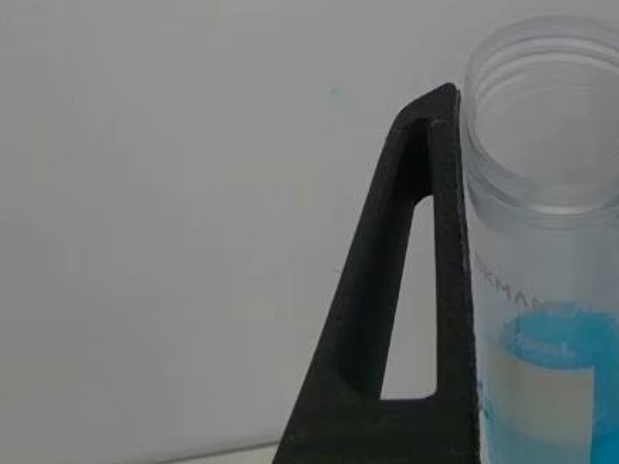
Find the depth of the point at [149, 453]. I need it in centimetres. 45.4 centimeters
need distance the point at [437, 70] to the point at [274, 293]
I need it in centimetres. 12.2 centimeters
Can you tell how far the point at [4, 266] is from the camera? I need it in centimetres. 36.9 centimeters
